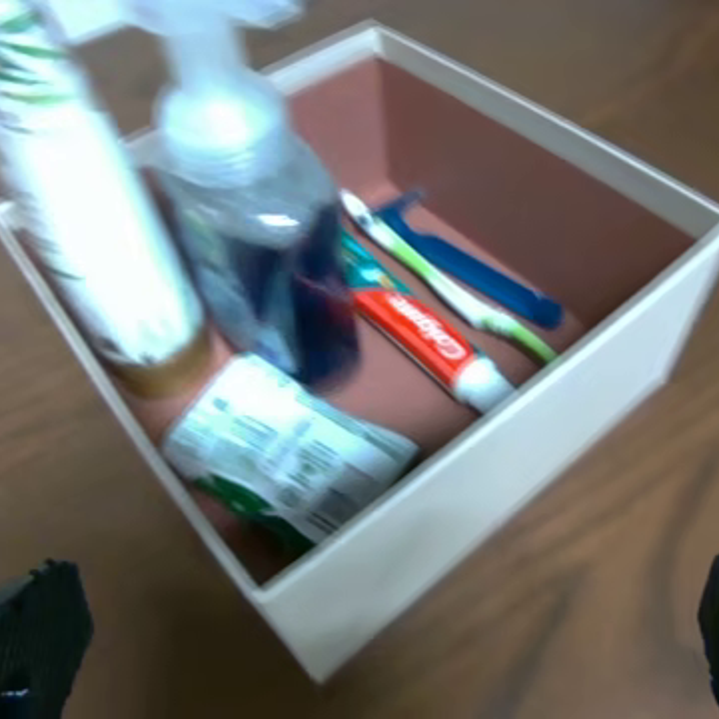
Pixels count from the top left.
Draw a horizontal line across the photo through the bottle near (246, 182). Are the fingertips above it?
No.
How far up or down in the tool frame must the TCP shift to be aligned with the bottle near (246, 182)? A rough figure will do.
The TCP, moving up or down in the end effector's frame to center on the bottle near (246, 182), needs to go 3 centimetres up.
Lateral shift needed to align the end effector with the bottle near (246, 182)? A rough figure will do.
Roughly 4 centimetres left.
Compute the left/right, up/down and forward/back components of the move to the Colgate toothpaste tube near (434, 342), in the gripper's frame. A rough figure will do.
Go 2 centimetres right, 4 centimetres down and 18 centimetres forward.
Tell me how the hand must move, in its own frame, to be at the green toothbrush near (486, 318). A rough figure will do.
The TCP reaches the green toothbrush near (486, 318) after a tool-frame translation of 5 centimetres right, 4 centimetres down and 20 centimetres forward.
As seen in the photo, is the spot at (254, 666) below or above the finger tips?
The spot at (254, 666) appears below the finger tips in the photo.
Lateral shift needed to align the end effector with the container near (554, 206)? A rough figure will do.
Roughly 7 centimetres right.
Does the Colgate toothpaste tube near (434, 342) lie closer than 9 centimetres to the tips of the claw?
No
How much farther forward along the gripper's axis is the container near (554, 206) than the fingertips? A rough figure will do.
20 centimetres along the approach axis.
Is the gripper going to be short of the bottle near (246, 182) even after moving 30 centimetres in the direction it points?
No
